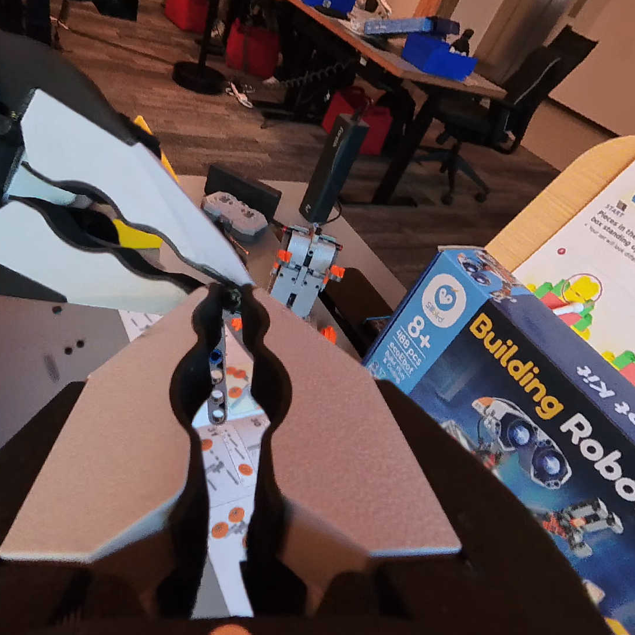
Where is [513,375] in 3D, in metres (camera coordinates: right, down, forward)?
(0.140, 0.045, 0.382)

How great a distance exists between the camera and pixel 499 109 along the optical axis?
2.985 metres

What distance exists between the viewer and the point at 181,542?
0.068m

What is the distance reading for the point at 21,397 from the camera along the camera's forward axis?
15.81 inches

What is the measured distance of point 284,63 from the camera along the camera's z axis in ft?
11.929

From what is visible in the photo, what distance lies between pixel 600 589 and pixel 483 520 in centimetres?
34.3

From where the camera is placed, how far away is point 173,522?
0.215 feet

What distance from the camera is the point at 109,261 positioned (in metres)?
0.153

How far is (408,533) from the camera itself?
6.9 cm

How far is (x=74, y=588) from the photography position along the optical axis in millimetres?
55

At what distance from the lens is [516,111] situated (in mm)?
2993

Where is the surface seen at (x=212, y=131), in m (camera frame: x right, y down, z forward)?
(-0.664, -1.122, 2.797)

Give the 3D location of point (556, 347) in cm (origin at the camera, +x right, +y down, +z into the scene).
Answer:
(16.6, 2.3, 37.5)

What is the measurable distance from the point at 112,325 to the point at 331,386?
1.578 feet
